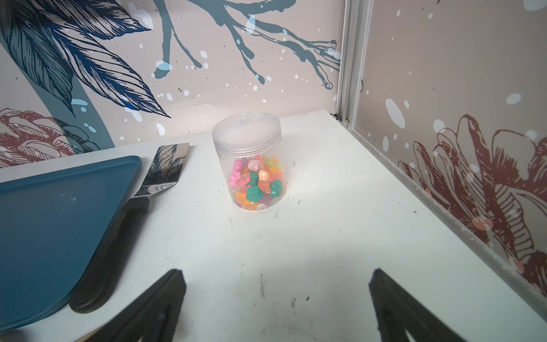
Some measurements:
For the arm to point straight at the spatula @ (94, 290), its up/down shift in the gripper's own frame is 9.8 centimeters down.
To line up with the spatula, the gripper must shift left.
